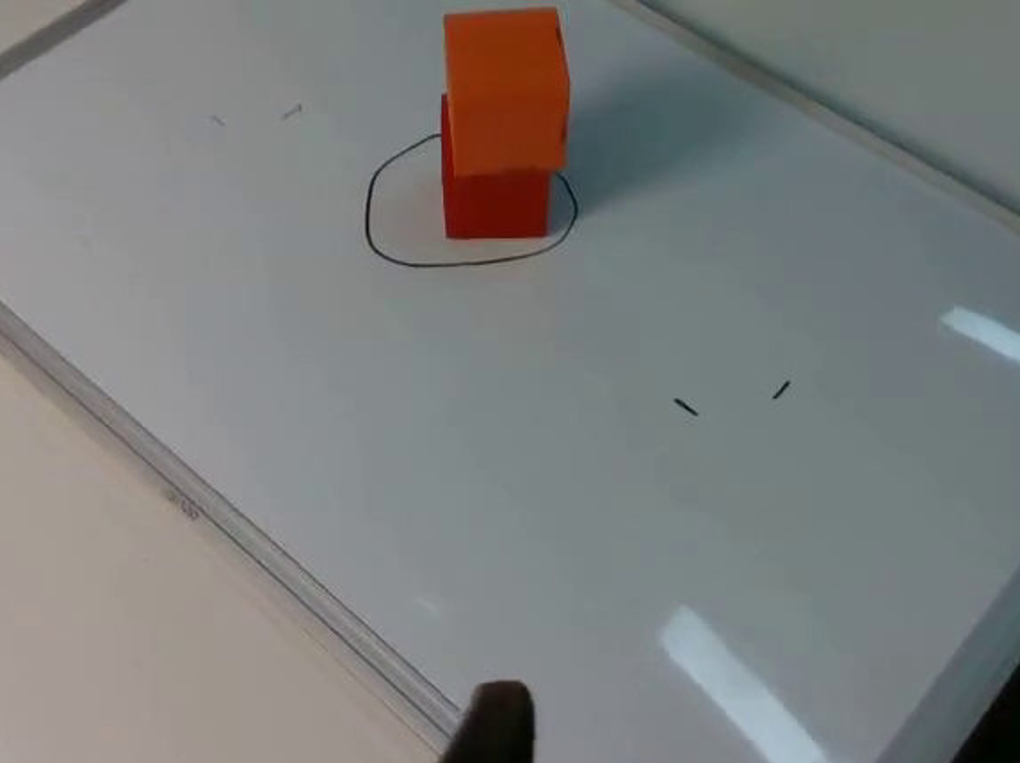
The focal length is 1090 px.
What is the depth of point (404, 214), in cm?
55.6
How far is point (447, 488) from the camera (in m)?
0.477
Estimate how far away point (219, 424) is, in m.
0.493
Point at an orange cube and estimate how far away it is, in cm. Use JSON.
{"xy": [510, 80], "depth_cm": 45.8}
